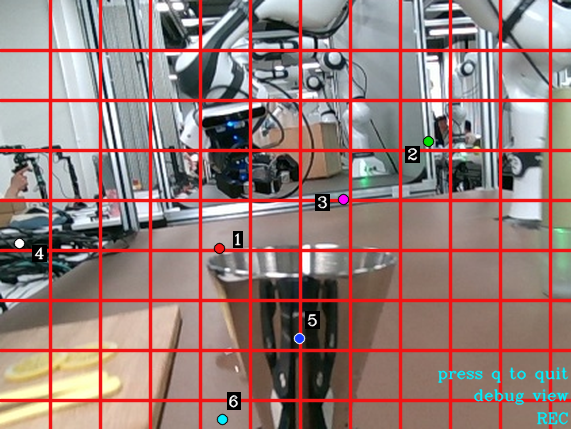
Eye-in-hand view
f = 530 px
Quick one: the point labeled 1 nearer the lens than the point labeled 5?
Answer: No
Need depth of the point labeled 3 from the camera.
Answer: 2.29m
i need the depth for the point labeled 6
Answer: 0.40m
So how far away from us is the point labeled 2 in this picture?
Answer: 2.31m
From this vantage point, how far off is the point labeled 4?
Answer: 1.36m
